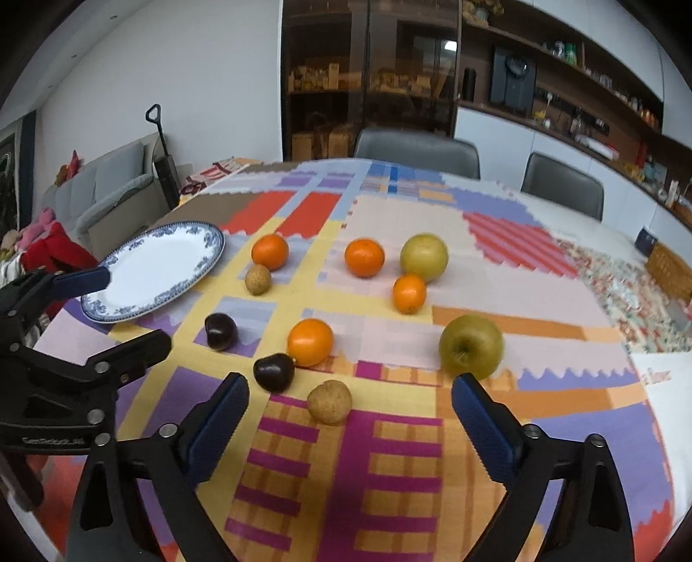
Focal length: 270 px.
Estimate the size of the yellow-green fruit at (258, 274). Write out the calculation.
Real size ≈ 3.0 cm
Endpoints: (258, 264), (258, 295)
Size in the image = 295 - 264 = 31 px
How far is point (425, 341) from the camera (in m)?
0.211
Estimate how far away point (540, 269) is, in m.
0.307
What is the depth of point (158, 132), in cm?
123.0
